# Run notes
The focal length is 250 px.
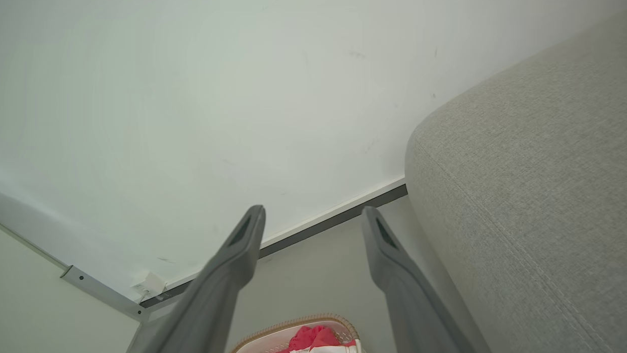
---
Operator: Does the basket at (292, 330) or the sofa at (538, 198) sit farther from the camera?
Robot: The basket.
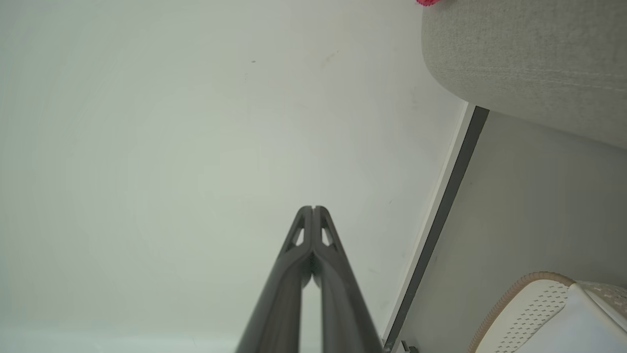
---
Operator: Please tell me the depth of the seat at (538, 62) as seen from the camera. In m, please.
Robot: 0.176m.
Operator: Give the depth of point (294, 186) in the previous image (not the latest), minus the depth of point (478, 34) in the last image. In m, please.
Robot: 0.520m.
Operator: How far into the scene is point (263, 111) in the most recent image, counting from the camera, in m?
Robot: 0.609m.
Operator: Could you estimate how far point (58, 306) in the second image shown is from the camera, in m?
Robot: 0.821m.
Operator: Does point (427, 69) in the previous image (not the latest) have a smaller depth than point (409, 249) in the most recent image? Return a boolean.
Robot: True
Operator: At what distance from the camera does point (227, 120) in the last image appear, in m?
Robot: 0.615m.
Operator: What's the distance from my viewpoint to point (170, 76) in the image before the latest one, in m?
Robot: 0.585m.
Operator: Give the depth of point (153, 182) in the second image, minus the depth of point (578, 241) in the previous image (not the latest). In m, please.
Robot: 0.508m.
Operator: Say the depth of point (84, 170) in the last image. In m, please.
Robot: 0.645m.
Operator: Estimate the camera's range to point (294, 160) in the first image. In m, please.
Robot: 0.703m.
